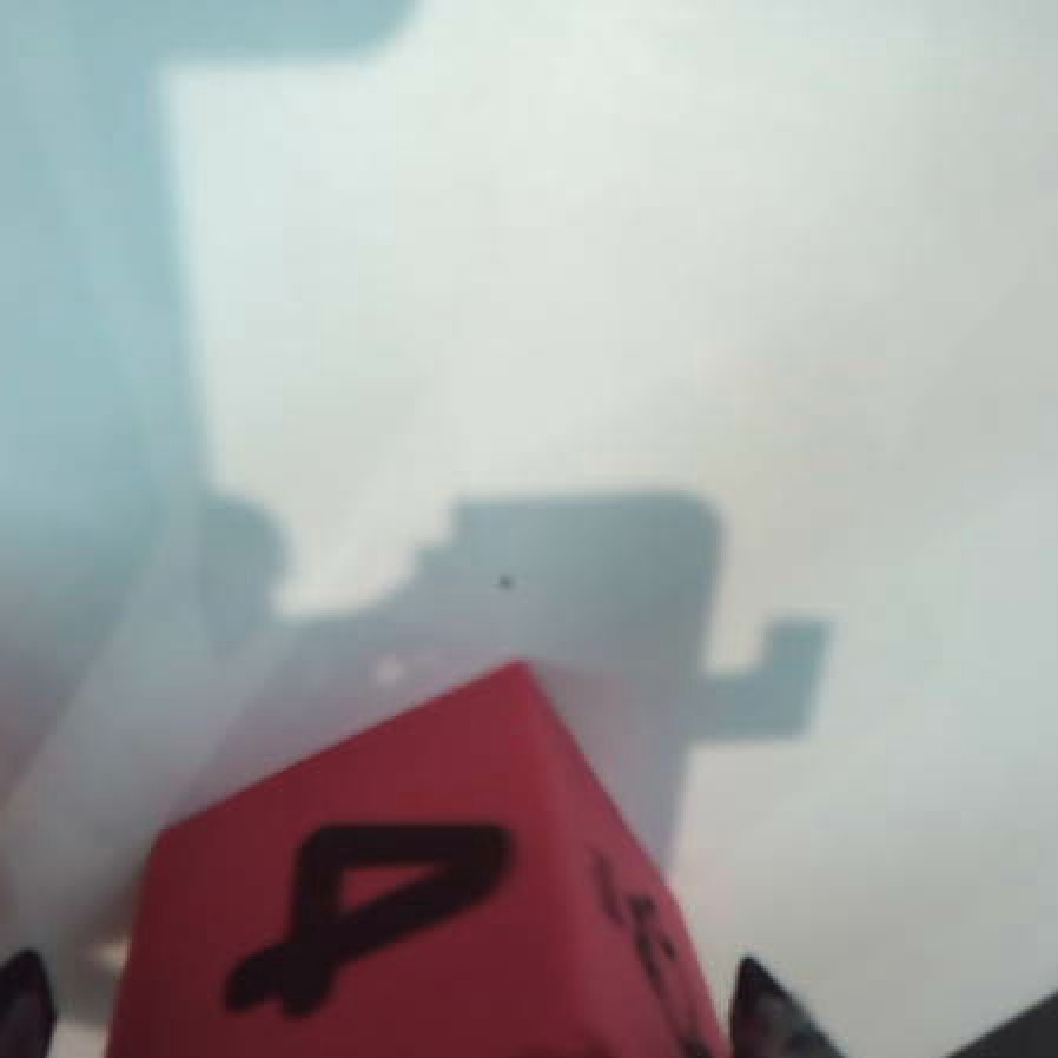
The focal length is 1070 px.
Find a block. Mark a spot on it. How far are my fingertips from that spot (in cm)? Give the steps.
Where the fingertips would meet: pixel (386, 996), depth ≈ 9.5 cm
Block: pixel (420, 931), depth ≈ 10.0 cm
Ahead = object depth − fingertip depth = 10.0 − 9.5 = 0.5 cm
Right of the fingertips ≈ 0.3 cm
Down from the fingertips ≈ -0.4 cm
Distance = √(ahead² + right² + down²) = √(0.5² + 0.3² + (-0.4)²) = 0.7 cm
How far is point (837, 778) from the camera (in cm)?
14.6
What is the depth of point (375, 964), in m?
0.100
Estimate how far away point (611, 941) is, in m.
0.102
